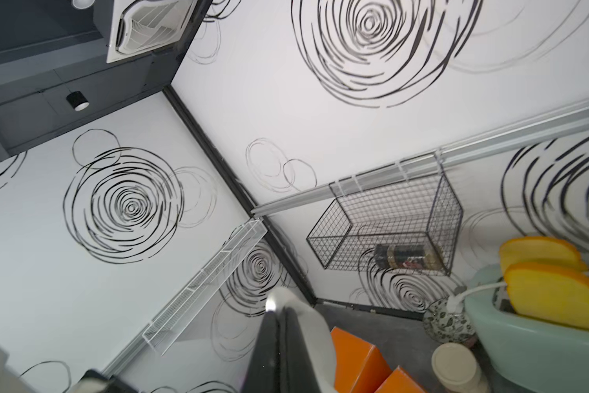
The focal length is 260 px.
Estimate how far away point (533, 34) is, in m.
0.35
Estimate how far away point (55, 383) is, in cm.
61.4
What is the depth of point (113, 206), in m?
0.76
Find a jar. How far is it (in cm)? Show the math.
Location: (457, 370)
Opposite edges: (444, 386), (479, 365)
Span in the image = √((479 − 444)² + (386 − 365)²) = 41 px
Real span ≈ 7.4 cm
Depth = focal length × real span / span in the image = 260 × 7.4 / 41 = 46.9 cm
